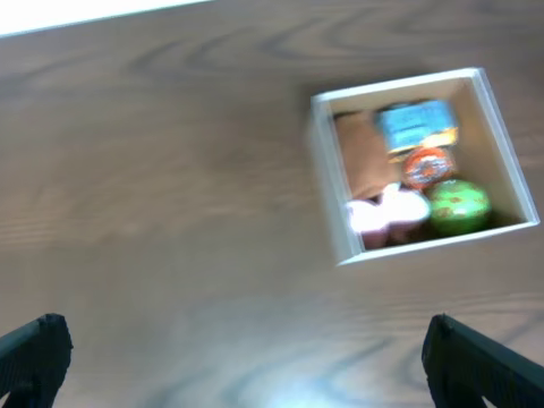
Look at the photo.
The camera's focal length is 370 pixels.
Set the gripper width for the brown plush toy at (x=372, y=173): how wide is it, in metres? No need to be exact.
approx. 0.05 m
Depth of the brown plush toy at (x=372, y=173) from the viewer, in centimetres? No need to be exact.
approx. 42 cm
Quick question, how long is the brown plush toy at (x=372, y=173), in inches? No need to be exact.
approx. 4 in
